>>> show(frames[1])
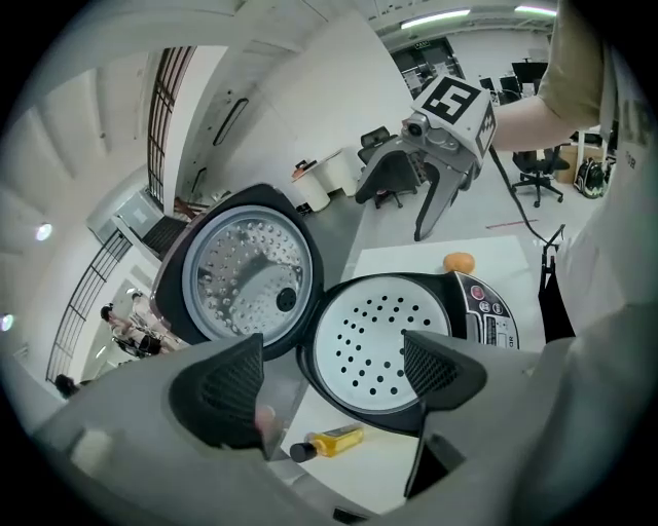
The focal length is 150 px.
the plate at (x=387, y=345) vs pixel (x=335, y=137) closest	The plate at (x=387, y=345).
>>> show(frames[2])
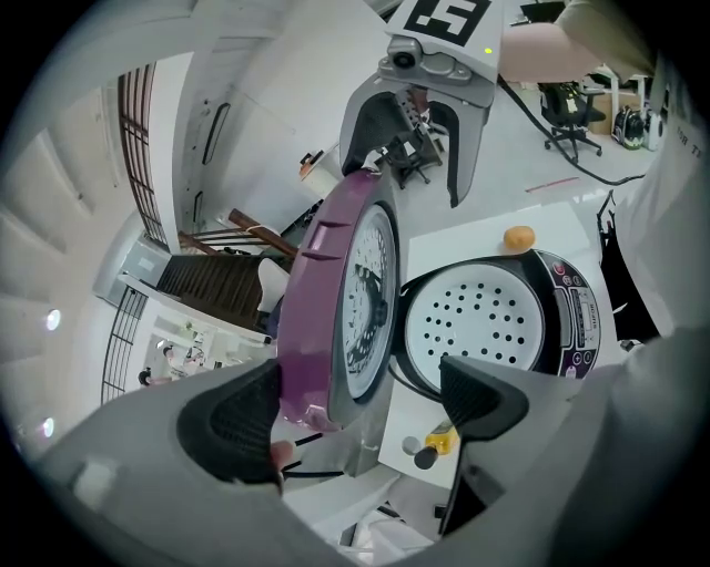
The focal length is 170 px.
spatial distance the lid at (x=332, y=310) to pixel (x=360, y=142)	0.16 m.
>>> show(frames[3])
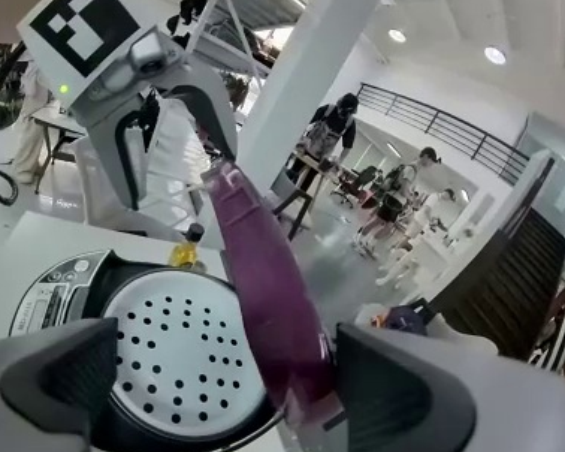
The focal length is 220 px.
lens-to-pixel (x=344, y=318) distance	2.00 m.
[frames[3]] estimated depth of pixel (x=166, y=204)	1.30 m.
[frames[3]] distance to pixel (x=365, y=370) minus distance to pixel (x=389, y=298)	-2.65 m.
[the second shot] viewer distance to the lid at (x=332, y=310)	0.09 m.
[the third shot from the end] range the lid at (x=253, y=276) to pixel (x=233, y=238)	0.07 m.
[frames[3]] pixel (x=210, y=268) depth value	0.65 m.
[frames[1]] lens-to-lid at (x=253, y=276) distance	0.23 m.
